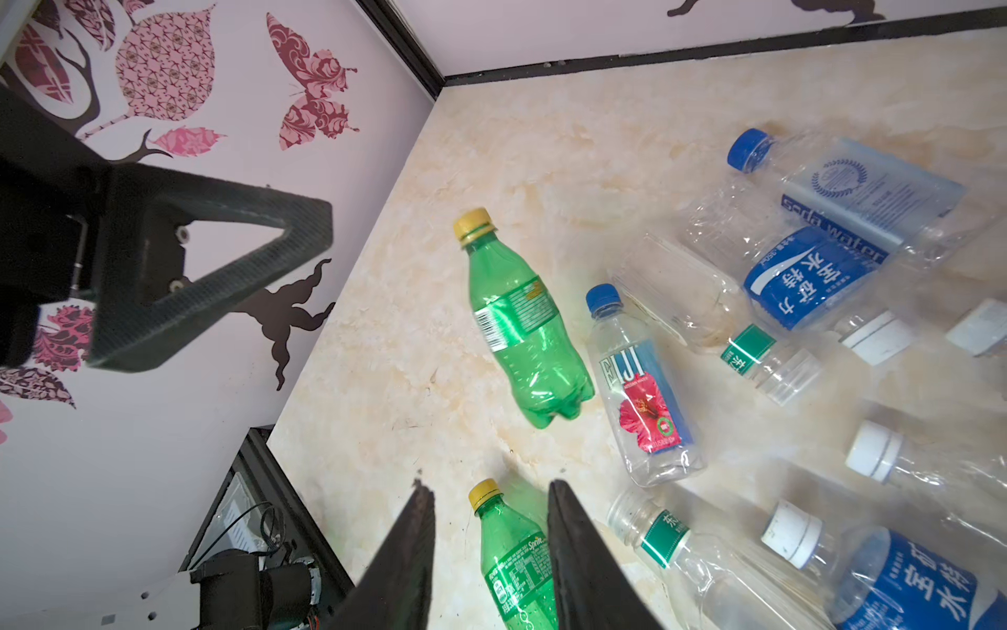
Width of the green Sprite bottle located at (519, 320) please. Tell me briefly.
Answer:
Something like 5.5 centimeters.
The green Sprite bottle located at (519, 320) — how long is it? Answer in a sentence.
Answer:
I'd guess 16.1 centimeters.
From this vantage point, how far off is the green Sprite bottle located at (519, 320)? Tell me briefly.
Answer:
Looks like 24.6 centimeters.
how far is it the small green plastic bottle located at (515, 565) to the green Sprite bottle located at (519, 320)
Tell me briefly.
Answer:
About 18.9 centimeters apart.
